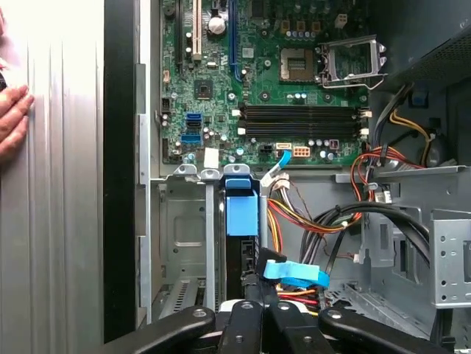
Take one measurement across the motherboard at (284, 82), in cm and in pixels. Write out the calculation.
Physical size ≈ 23.8 cm
Opposite edges: (161, 81), (365, 83)
Size in pixels = √((365 - 161)² + (83 - 81)²) = 204 px
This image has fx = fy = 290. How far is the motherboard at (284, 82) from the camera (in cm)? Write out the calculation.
Depth = focal length × physical size / size in pixels = 290 × 23.8 / 204 = 33.8 cm
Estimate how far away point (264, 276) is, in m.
0.157
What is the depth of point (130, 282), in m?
0.175
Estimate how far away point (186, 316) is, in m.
0.104
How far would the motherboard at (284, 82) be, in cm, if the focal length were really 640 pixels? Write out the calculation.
Depth = focal length × physical size / size in pixels = 640 × 23.8 / 204 = 74.7 cm
